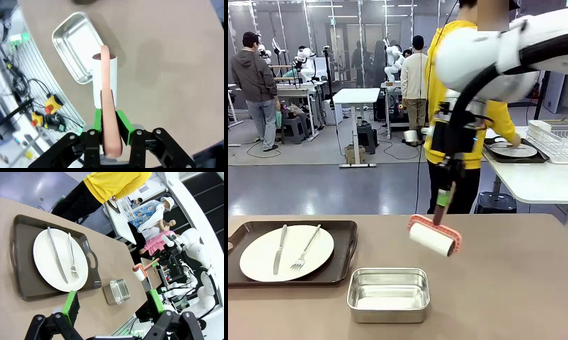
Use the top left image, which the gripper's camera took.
3D distance between the lint roller at (105, 75) and point (101, 122) (centimeters) = 7.1
nearest to cam (the lint roller at (105, 75)|point (48, 127)) = lint roller at (105, 75)
larger camera distance point (110, 8) or point (166, 95) = point (166, 95)
distance from point (48, 127) to point (110, 8) (centimeters) = 74.1
